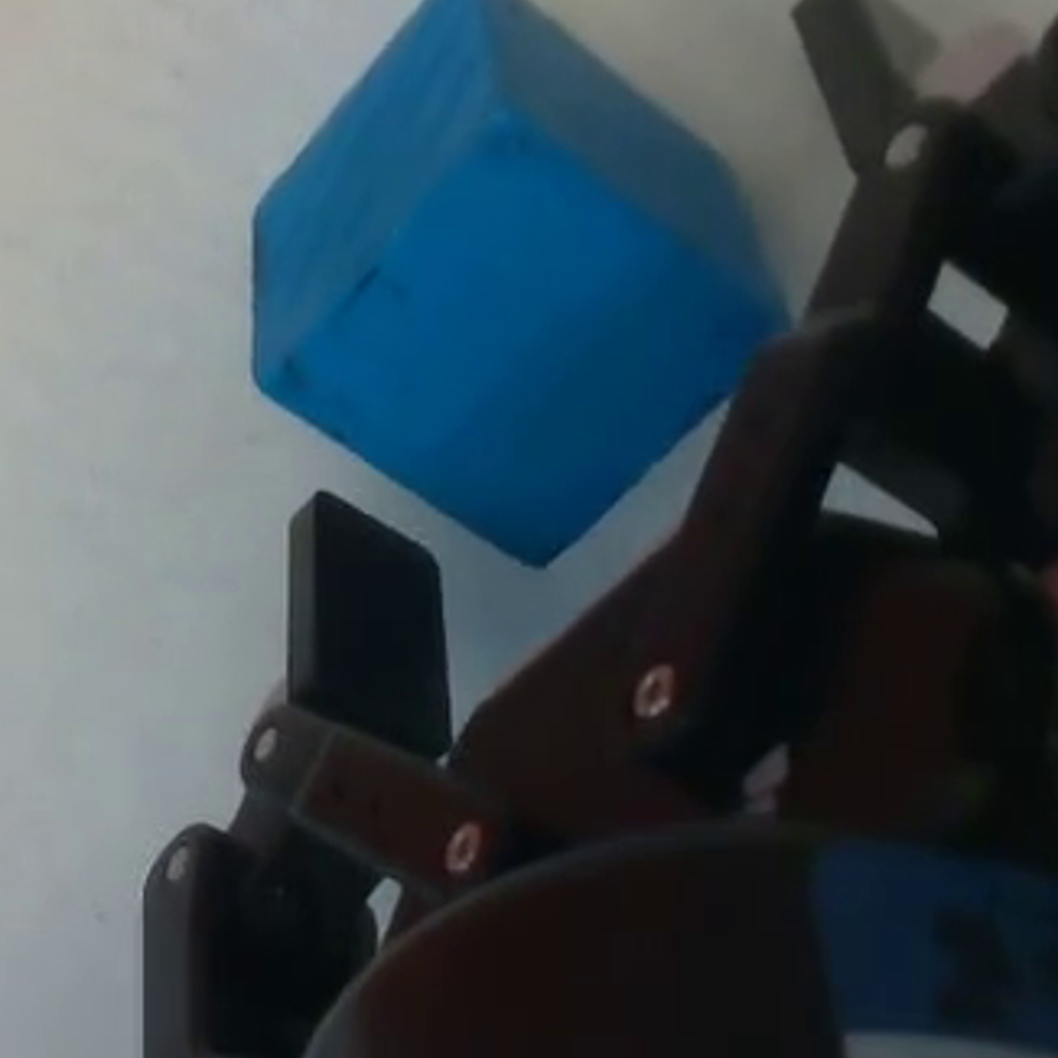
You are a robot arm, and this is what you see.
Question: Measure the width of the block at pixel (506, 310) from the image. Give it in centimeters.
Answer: 6.6 centimeters wide.

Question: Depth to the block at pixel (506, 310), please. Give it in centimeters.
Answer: Its depth is about 23.9 centimeters.

